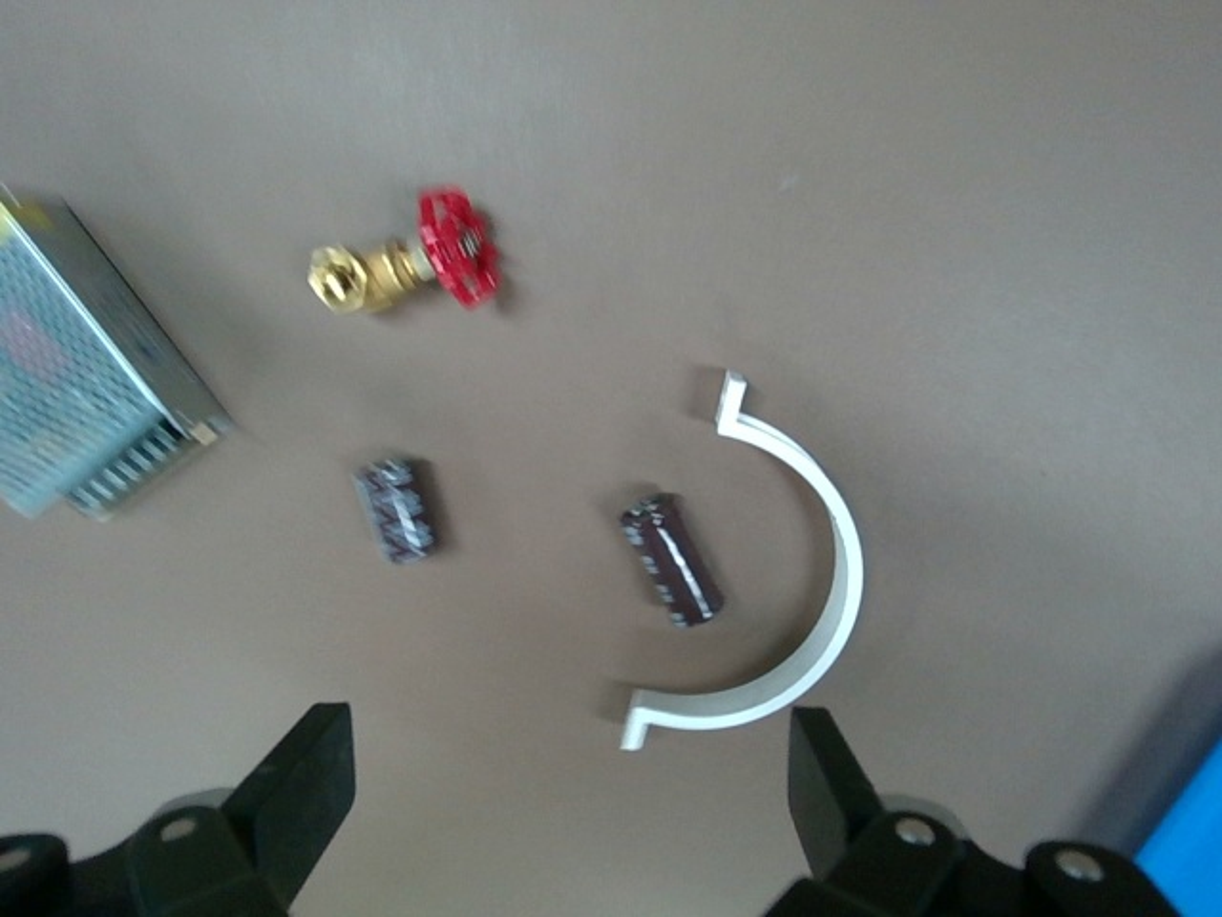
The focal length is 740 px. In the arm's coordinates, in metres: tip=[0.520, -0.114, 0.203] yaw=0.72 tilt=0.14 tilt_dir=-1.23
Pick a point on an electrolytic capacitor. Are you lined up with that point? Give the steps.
Electrolytic capacitor: pixel (655, 530)
Where the gripper would land: (619, 496)
Error right in the picture ≈ 0.018 m
Error up in the picture ≈ -0.011 m
Picture right, in the arm's axes = (cos(yaw), sin(yaw)) = (cos(0.72), sin(0.72)) = (0.752, 0.659)
Picture up, in the arm's axes = (-sin(yaw), cos(yaw)) = (-0.659, 0.752)
Move = error right × picture right + error up × picture up = 0.018 × (0.752, 0.659) + (-0.011) × (-0.659, 0.752) = (0.021, 0.004) m
Goal = tip + move = (0.520, -0.114) + (0.021, 0.004) = (0.541, -0.110) m
Distance to move = √(0.021² + 0.004²) = 0.021 m
Lined up (within 0.02 m)? 0.021 ≥ 0.02, so no
